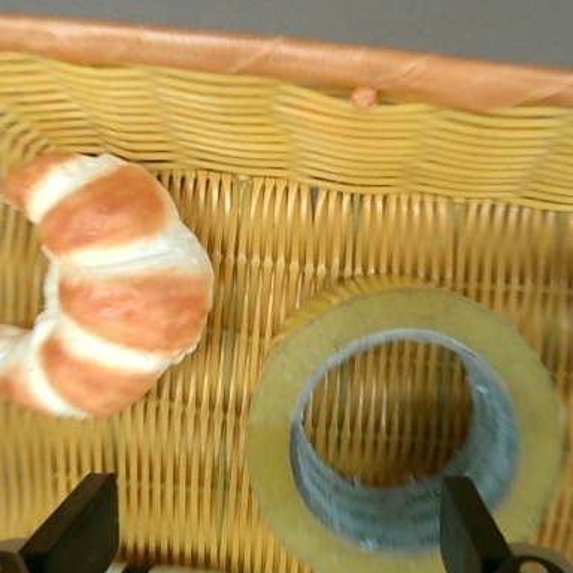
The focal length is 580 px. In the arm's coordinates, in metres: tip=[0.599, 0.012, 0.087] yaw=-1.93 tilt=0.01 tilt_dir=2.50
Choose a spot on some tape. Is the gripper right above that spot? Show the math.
Tape: pixel (272, 430)
Where the gripper would land: (286, 461)
Gap right in the picture ≈ -0.006 m
Gap up in the picture ≈ 0.012 m
Picture right, in the arm's axes = (cos(yaw), sin(yaw)) = (cos(-1.93), sin(-1.93)) = (-0.352, -0.936)
Picture up, in the arm's axes = (-sin(yaw), cos(yaw)) = (0.936, -0.352)
Move = gap right * picture right + gap up * picture up = -0.006 * (-0.352, -0.936) + 0.012 * (0.936, -0.352) = (0.013, 0.001) m
Goal = tip + move = (0.599, 0.012) + (0.013, 0.001) = (0.612, 0.013) m
Length of the move = sqrt(0.013^2 + 0.001^2) = 0.013 m
Lined up (within 0.02 m)? 0.013 < 0.02, so yes
